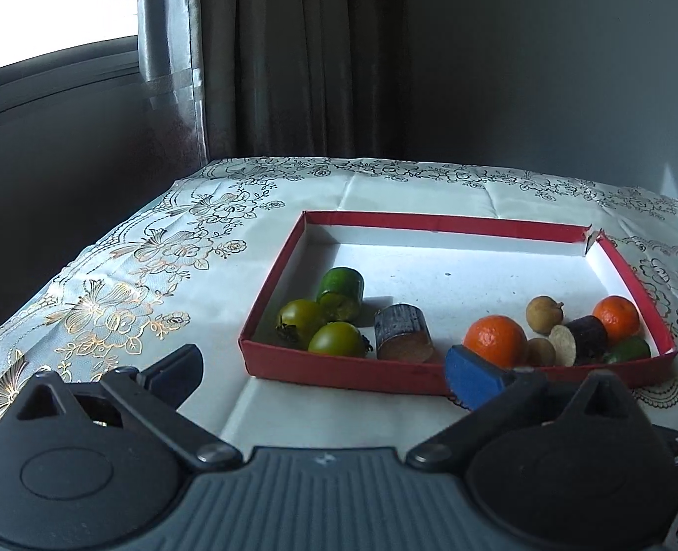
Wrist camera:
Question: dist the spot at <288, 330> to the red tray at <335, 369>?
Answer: 4.3 centimetres

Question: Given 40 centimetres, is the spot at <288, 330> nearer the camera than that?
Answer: yes

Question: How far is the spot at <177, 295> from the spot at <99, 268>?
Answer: 12.3 centimetres

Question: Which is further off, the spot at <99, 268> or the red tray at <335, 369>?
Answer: the spot at <99, 268>

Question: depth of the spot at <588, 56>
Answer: 78.5 centimetres

